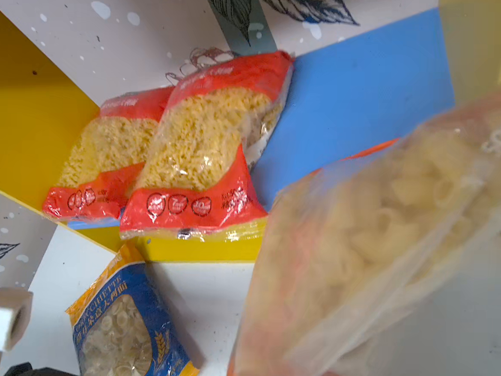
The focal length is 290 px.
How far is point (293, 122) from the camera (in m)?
0.310
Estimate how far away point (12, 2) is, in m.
0.560
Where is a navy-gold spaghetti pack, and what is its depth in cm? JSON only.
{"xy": [125, 341], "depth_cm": 41.9}
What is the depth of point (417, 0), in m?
0.439
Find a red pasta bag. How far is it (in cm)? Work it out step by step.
Location: (108, 155)
Endpoints: (77, 218), (140, 92)
Apparent span = sqrt((140 - 77)^2 + (218 - 92)^2) = 141 px
Actual span ≈ 19.0 cm
Distance = focal length * actual span / apparent span = 290 * 19.0 / 141 = 39.1 cm
